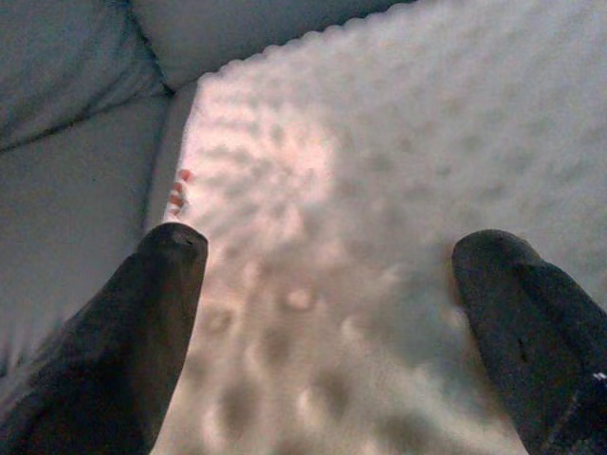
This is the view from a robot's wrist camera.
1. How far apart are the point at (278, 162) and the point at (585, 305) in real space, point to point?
Approximately 12.1 cm
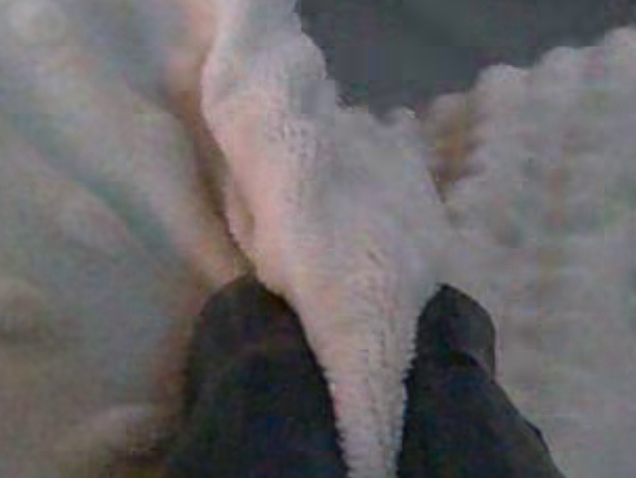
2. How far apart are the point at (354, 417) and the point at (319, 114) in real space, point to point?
Approximately 4.1 cm
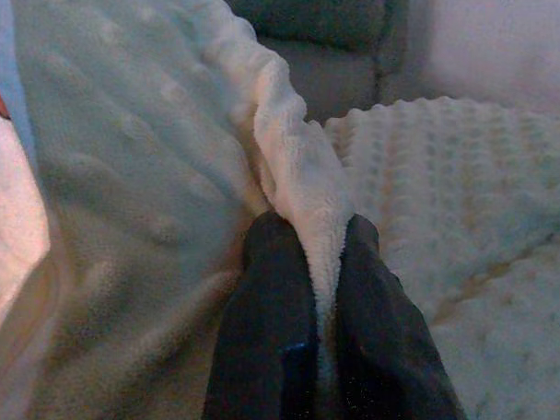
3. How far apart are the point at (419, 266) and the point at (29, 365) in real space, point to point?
Approximately 9.4 cm
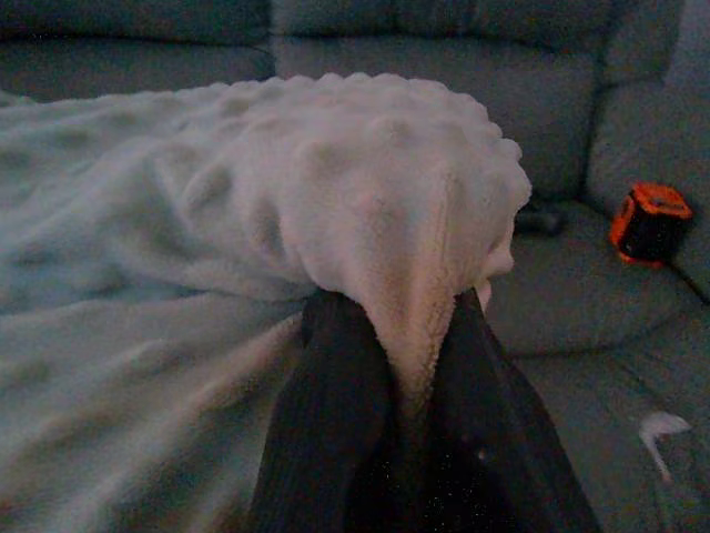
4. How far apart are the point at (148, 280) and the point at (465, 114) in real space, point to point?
Approximately 10.1 cm
